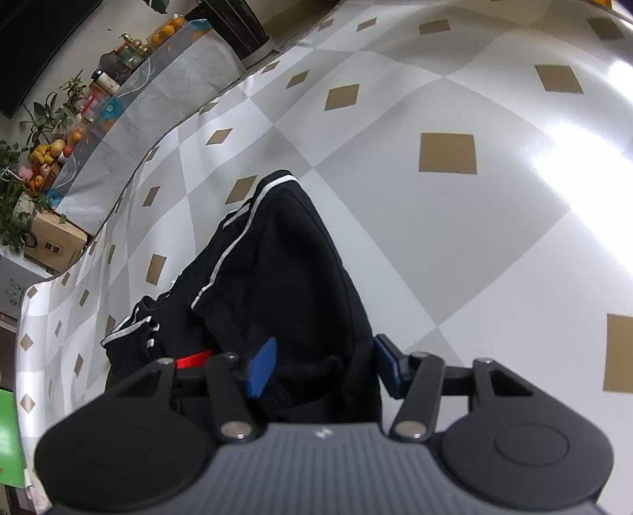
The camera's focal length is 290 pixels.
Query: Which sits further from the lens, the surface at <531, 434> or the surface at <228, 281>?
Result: the surface at <228, 281>
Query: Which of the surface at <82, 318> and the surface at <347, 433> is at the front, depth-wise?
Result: the surface at <347, 433>
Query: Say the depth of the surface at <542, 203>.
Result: about 5.7 inches
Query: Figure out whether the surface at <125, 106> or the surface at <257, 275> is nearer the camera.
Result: the surface at <257, 275>
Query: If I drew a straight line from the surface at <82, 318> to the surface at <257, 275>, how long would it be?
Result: about 23.0 inches
